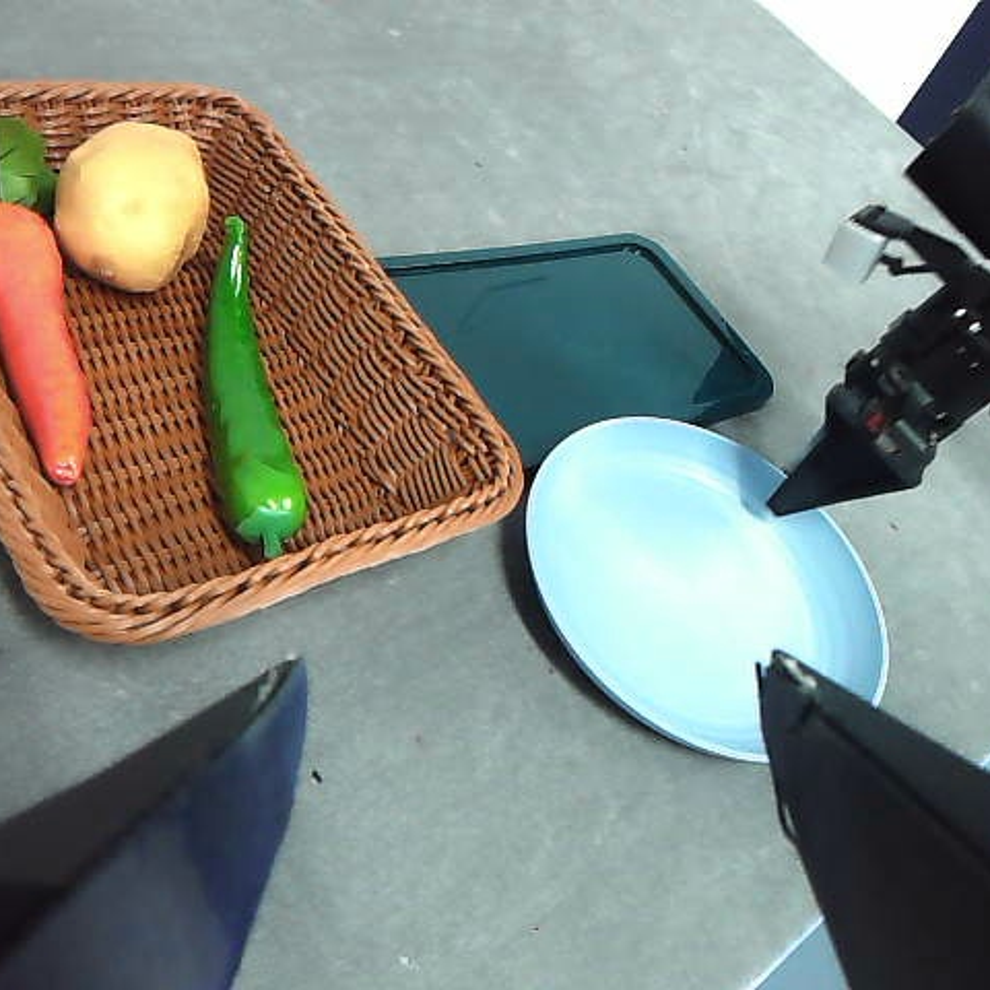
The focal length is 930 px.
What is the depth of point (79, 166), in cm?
41.0
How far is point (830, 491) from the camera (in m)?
0.498
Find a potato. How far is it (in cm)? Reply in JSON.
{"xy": [133, 201], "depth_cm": 41.0}
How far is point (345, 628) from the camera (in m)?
0.393
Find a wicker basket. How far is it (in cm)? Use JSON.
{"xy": [463, 498], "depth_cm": 37.7}
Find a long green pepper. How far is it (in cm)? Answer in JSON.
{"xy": [248, 394], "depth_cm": 39.7}
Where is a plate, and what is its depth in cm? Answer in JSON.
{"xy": [708, 588], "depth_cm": 48.7}
